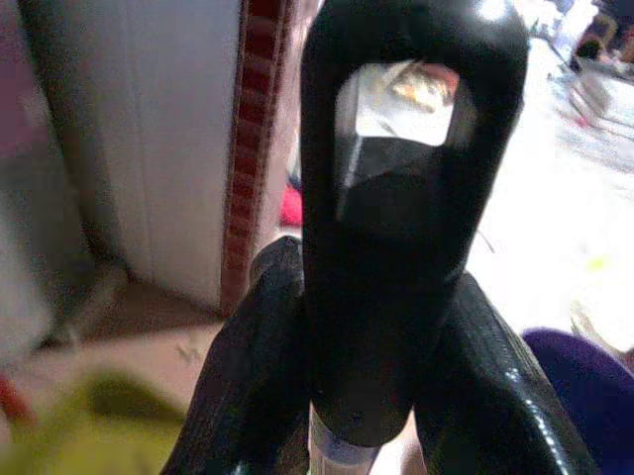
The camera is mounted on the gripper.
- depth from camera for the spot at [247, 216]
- 0.726m
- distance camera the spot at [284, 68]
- 0.544m
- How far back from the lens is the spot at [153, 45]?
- 0.580m
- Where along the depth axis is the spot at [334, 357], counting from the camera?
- 0.064m
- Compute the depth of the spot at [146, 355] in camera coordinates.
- 0.852m
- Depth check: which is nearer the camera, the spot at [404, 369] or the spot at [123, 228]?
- The spot at [404, 369]
